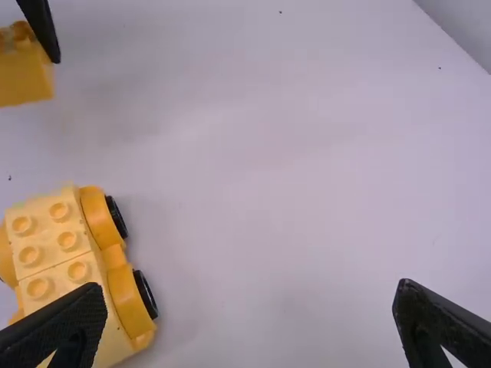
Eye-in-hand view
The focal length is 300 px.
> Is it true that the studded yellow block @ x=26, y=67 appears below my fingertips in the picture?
No.
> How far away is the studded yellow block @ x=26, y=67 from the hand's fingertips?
Approximately 16.7 cm.
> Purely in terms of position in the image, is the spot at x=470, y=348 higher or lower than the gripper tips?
Lower.
